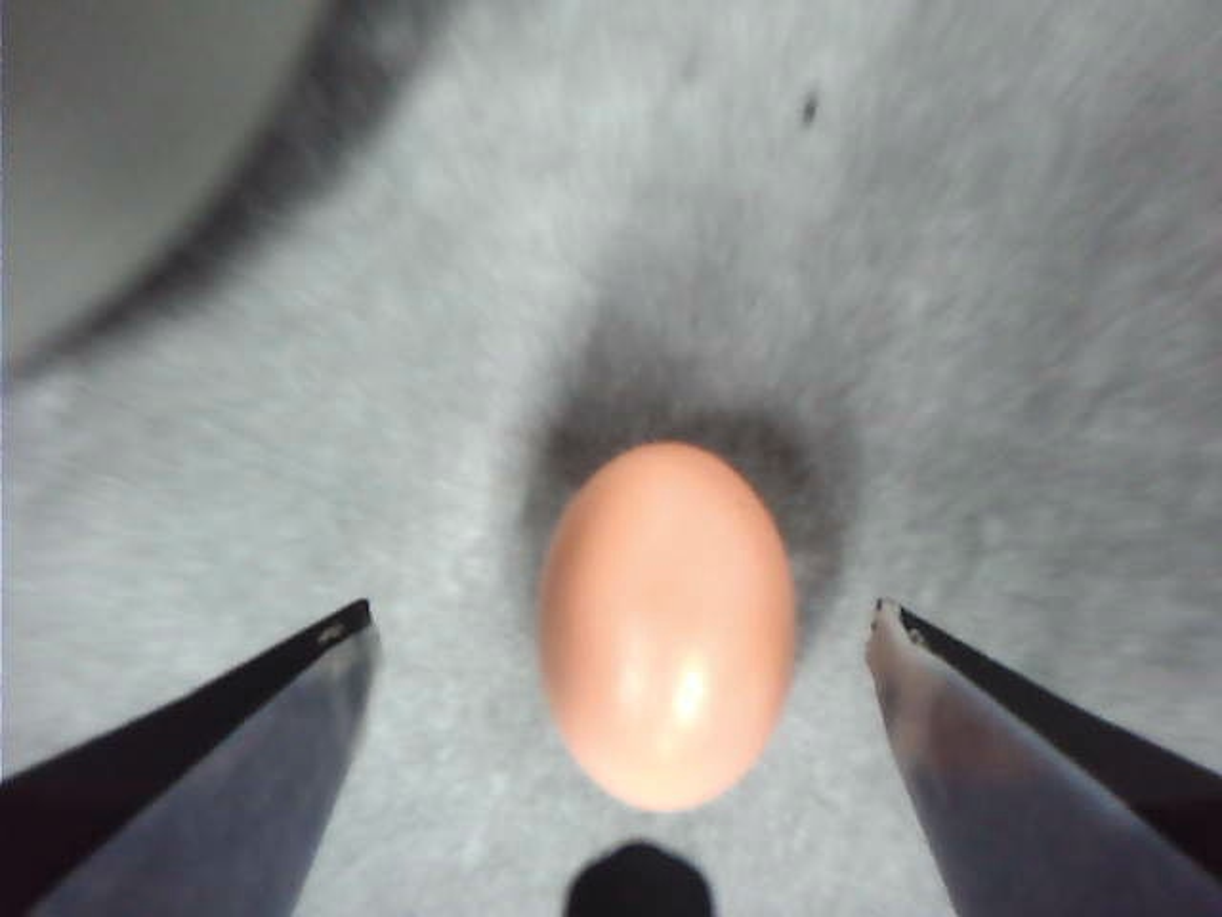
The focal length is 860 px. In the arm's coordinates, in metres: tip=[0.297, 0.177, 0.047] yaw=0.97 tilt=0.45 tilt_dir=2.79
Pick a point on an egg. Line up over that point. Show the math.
Egg: pixel (667, 623)
Spot straight below the gripper: (625, 622)
Gap right in the image ≈ 0.007 m
Gap up in the image ≈ 0.000 m
Image right, in the arm's axes = (cos(yaw), sin(yaw)) = (cos(0.97), sin(0.97)) = (0.565, 0.825)
Image up, in the arm's axes = (-sin(yaw), cos(yaw)) = (-0.825, 0.565)
Move = gap right × image right + gap up × image up = 0.007 × (0.565, 0.825) + 0.000 × (-0.825, 0.565) = (0.004, 0.006) m
Goal = tip + move = (0.297, 0.177) + (0.004, 0.006) = (0.301, 0.183) m
Distance to move = √(0.004² + 0.006²) = 0.007 m
Lined up already (within 0.02 m)? 0.007 < 0.02, so yes
